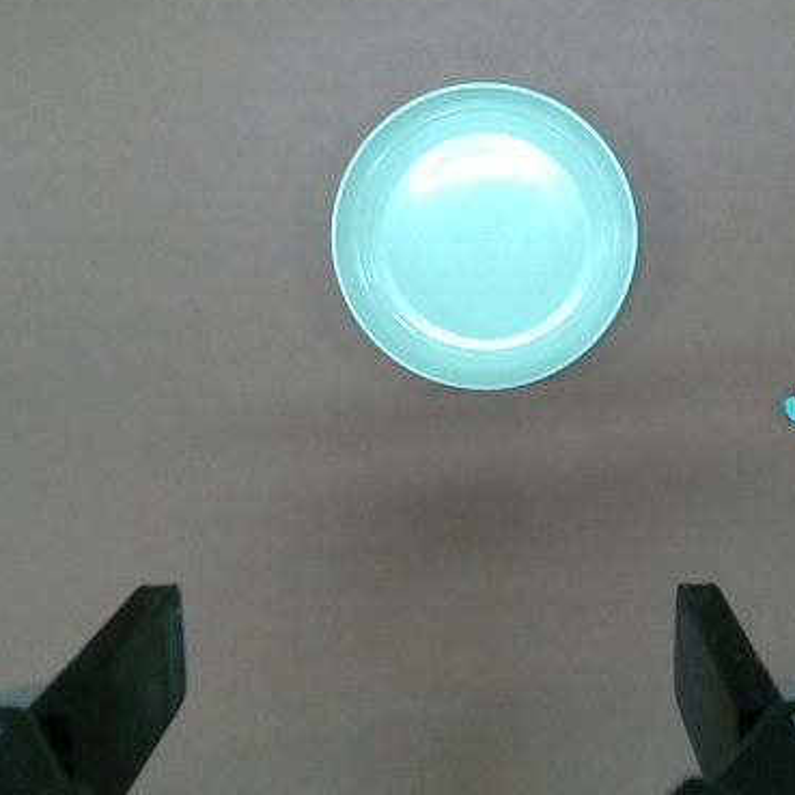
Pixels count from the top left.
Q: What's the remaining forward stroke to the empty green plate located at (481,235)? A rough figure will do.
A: 40 cm.
